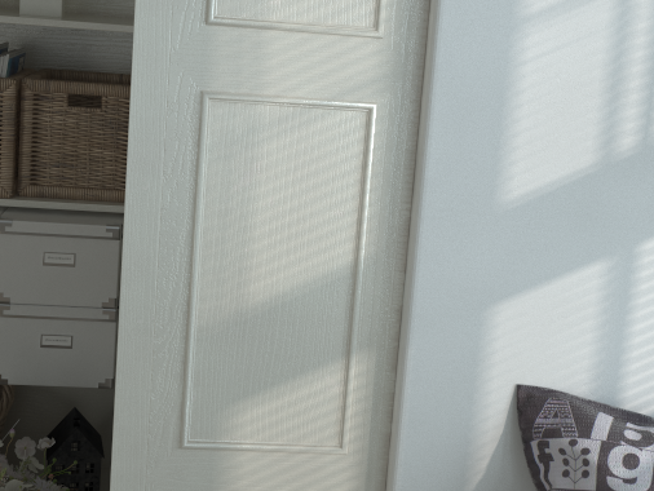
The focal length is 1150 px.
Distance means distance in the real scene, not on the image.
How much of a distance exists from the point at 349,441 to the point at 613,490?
1.25 ft

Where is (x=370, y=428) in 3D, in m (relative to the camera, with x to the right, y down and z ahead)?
(0.06, 0.27, 1.70)

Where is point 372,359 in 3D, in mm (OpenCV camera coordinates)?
(67, 164, 1672)

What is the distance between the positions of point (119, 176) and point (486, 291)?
1258 millimetres

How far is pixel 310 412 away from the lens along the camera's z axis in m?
1.68

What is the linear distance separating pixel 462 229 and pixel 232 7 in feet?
1.45

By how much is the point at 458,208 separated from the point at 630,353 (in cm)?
34

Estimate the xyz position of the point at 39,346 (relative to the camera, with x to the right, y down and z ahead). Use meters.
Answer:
(-0.64, 0.22, 2.60)

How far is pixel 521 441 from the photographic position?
166 centimetres

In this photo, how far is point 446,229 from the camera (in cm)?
160

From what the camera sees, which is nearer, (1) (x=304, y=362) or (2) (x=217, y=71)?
(2) (x=217, y=71)

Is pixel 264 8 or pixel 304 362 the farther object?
pixel 304 362

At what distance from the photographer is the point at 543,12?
154cm

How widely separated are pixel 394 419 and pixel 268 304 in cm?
25

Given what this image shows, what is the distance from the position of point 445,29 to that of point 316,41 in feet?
0.58

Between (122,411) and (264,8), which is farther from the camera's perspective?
(122,411)

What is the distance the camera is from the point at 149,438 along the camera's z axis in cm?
167

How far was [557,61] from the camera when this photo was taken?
1553 mm

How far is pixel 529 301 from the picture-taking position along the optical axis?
163 cm

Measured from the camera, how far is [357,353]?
65.6 inches

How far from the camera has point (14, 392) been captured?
2937 mm
